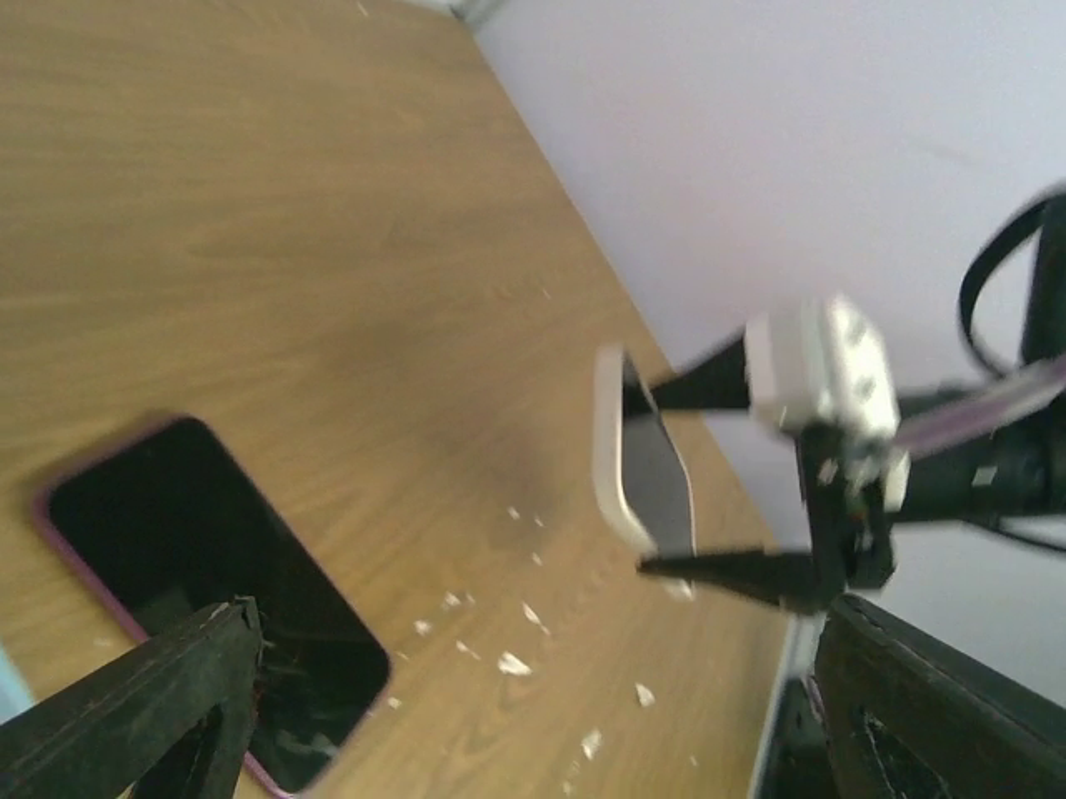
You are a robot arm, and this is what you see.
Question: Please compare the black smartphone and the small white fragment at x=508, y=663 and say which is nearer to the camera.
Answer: the black smartphone

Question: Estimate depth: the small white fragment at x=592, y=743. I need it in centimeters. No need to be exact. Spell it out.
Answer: thirty-seven centimetres

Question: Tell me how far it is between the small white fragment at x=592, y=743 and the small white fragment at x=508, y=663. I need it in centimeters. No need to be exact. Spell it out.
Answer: eight centimetres

